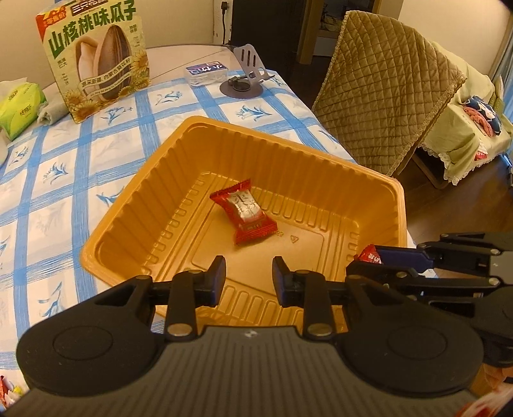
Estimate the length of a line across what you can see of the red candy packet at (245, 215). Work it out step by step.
Actual size ~ 6.1 cm
Endpoints: (229, 187), (258, 237)
Size in the image = sqrt((258 - 229)**2 + (237 - 187)**2) = 58 px
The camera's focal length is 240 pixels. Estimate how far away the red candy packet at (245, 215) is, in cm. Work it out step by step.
Distance = focal length * actual size / size in the image = 240 * 6.1 / 58 = 25.2 cm
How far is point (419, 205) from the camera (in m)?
1.307
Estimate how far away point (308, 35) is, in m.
2.073
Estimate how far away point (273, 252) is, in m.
0.250
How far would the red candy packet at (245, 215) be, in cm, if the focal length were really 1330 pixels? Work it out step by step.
Distance = focal length * actual size / size in the image = 1330 * 6.1 / 58 = 139.9 cm
